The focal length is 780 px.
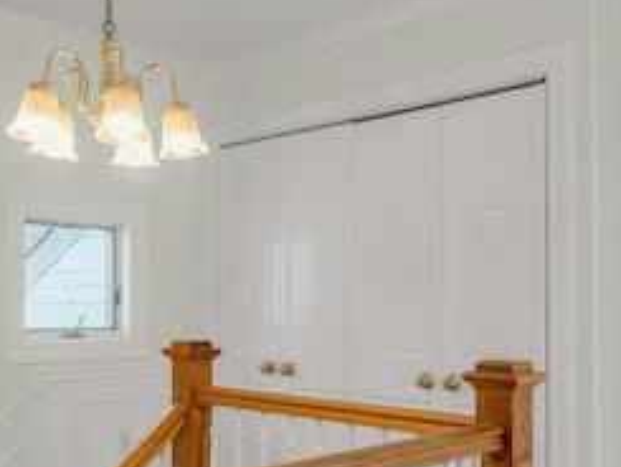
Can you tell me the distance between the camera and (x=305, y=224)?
12.4 ft

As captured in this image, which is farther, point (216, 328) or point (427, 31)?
point (216, 328)

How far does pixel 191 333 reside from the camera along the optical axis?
4.14 m

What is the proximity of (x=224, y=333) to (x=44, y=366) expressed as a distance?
0.98 metres

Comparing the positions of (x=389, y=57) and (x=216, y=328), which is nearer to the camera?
(x=389, y=57)

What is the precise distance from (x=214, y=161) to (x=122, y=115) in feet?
8.10

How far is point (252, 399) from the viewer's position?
2.43m

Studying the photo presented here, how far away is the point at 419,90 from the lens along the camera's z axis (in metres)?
3.33

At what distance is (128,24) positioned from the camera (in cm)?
364

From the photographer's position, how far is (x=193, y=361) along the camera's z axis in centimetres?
261

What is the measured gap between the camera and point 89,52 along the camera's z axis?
3775 millimetres

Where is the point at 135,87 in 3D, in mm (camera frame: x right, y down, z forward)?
(-403, -329, 1839)

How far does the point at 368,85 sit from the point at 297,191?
2.04ft

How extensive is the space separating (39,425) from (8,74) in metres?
1.55

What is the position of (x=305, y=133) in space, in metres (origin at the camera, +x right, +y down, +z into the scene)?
(-0.03, -0.47, 3.82)

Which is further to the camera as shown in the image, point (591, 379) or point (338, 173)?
point (338, 173)

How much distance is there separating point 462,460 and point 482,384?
213 mm

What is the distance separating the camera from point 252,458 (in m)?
3.79

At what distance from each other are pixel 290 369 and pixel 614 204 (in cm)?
168

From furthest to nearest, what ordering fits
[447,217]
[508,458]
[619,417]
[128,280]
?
[128,280]
[447,217]
[619,417]
[508,458]

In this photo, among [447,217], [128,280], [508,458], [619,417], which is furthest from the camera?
[128,280]

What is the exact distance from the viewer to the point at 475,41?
3.19 metres

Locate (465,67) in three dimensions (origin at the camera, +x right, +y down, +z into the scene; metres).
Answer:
(0.61, -0.65, 3.20)
